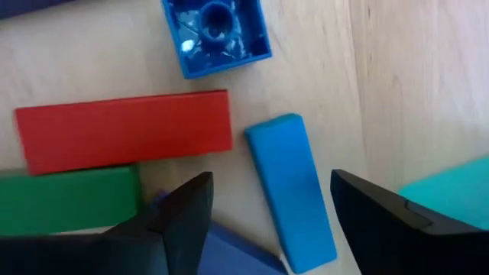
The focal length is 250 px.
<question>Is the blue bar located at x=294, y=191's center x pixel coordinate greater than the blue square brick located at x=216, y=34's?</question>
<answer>yes</answer>
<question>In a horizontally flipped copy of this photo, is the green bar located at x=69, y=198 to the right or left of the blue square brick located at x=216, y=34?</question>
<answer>right</answer>
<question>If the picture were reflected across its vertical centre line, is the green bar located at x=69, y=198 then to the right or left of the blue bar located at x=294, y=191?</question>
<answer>right</answer>
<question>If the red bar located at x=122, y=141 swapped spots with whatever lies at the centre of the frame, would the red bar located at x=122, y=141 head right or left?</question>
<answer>right</answer>
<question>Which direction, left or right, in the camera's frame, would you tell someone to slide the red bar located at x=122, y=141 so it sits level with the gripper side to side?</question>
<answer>right</answer>
